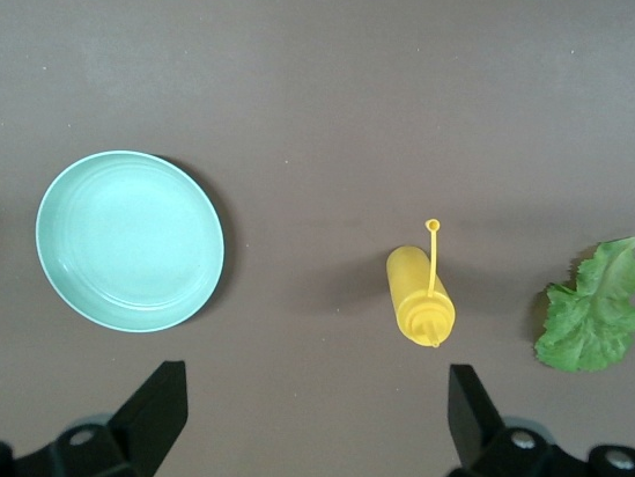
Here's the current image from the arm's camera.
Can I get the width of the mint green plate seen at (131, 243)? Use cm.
19.8 cm
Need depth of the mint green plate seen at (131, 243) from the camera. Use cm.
49.2 cm
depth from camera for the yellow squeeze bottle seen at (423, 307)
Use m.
0.354 m
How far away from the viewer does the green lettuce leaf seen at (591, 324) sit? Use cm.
50.6 cm
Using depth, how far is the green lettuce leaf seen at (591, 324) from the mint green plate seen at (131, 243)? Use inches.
20.7 in
